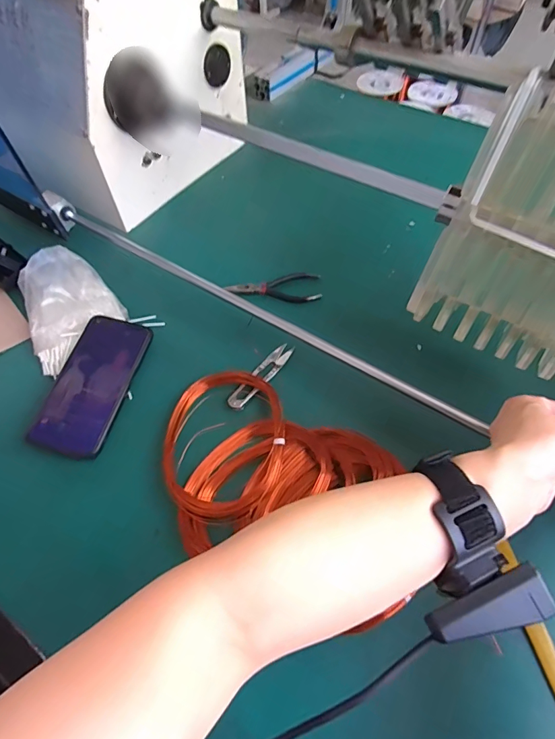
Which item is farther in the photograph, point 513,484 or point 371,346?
point 371,346

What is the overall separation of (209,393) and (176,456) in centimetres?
7.6

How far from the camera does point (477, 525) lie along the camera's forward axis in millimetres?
233

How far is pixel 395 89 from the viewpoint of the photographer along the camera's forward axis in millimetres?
2080

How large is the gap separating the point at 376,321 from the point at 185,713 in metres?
0.432

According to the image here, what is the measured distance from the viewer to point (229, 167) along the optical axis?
0.706 m

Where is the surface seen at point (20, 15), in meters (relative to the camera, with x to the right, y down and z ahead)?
(-0.311, -0.429, 0.506)

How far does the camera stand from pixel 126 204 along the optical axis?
61.4 centimetres

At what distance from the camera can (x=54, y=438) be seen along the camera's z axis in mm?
440

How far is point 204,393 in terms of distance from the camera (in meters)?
0.452

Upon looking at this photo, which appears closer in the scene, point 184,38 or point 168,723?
point 168,723

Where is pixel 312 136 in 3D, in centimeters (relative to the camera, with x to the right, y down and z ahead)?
(7.0, -46.4, 83.0)

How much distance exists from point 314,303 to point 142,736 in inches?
17.81

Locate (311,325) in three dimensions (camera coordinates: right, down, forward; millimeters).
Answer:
(44, -56, 535)

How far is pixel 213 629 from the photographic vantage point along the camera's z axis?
0.622 ft

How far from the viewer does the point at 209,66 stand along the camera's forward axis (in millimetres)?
617

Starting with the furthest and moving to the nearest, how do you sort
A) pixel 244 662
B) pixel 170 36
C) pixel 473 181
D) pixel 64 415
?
pixel 170 36 > pixel 64 415 > pixel 473 181 > pixel 244 662

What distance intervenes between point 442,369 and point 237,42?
22.86 inches

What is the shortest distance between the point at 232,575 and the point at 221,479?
21.1 centimetres

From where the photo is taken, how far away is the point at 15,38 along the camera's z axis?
530 millimetres

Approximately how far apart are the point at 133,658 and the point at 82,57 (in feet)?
1.932

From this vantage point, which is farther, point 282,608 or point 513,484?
point 513,484

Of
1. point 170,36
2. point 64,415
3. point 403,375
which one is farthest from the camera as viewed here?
point 170,36
